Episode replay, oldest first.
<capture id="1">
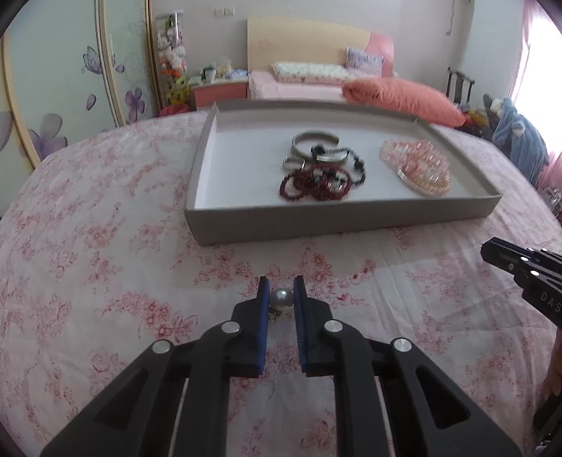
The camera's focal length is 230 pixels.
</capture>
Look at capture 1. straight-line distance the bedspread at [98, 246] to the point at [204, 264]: 10.3 centimetres
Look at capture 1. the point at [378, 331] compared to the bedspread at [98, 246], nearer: the point at [378, 331]
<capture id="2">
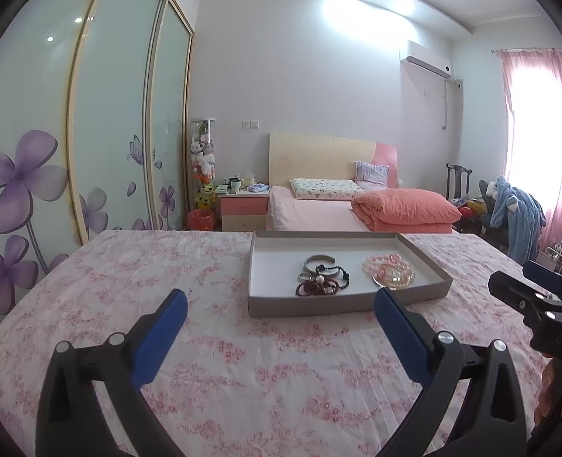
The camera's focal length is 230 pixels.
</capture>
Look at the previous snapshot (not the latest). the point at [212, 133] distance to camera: 23.6 centimetres
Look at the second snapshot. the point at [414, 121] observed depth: 222.6 centimetres
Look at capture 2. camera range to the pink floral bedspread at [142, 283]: 30.9 centimetres
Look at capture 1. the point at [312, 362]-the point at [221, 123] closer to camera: the point at [312, 362]
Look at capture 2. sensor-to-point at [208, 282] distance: 33.2 centimetres
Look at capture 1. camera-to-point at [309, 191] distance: 18.2 centimetres
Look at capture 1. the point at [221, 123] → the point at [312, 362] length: 28.6 centimetres
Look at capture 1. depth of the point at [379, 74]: 169.0 centimetres
